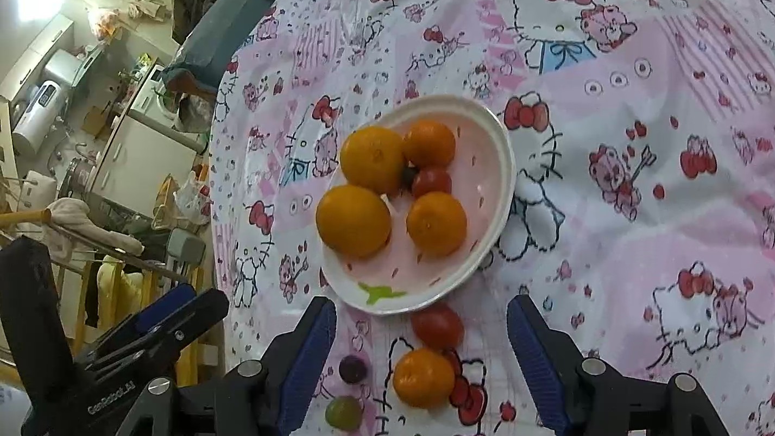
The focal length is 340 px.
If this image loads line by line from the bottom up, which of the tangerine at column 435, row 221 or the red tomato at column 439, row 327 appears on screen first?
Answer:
The red tomato.
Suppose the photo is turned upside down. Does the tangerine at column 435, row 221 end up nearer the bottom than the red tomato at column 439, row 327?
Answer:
Yes.
